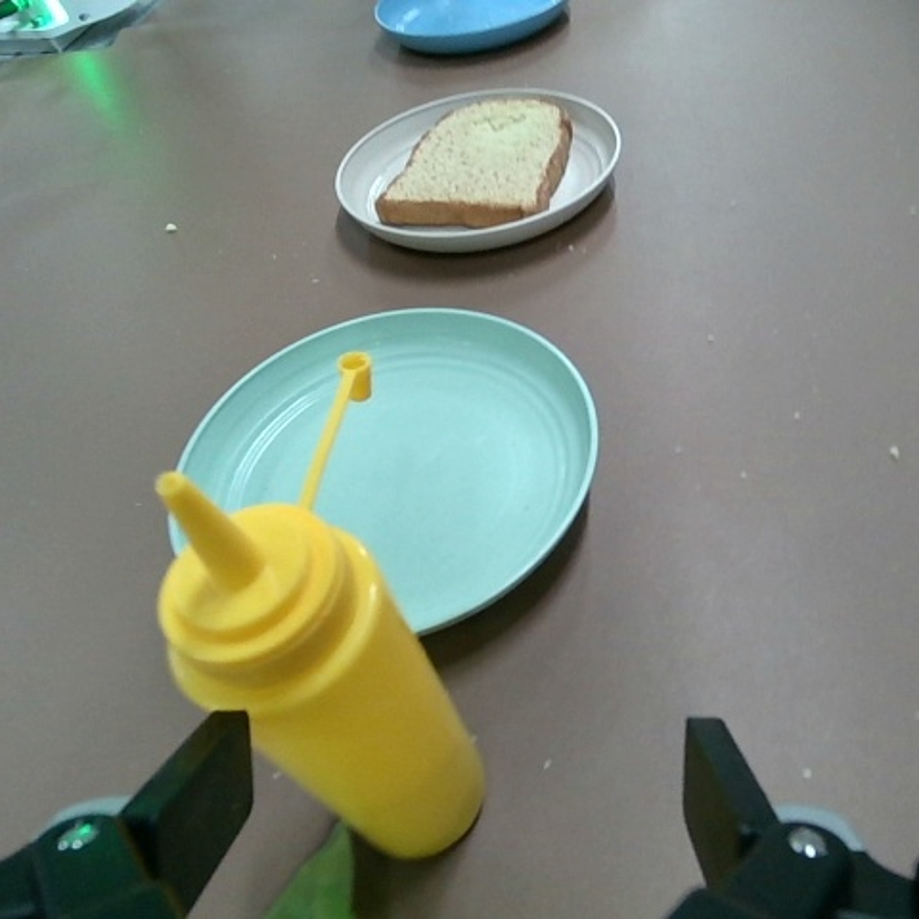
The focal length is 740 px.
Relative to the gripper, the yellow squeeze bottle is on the left.
